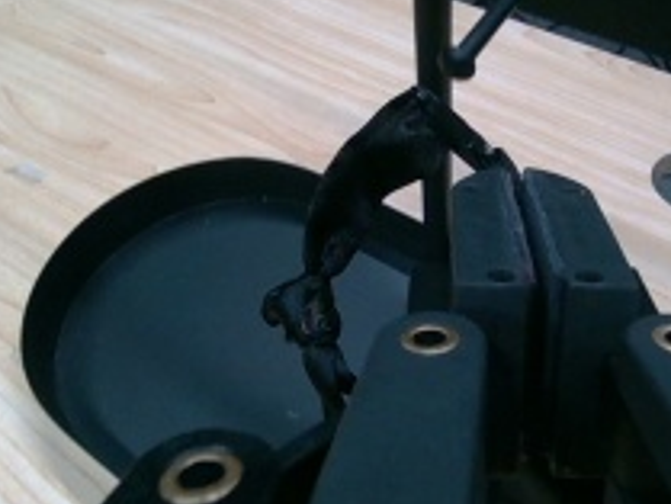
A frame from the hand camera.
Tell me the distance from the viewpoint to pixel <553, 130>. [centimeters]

~38.8 centimeters

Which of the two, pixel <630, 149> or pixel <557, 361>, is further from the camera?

Pixel <630, 149>

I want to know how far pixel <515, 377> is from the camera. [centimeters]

~8.0 centimeters

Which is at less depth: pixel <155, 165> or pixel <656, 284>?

Pixel <656, 284>

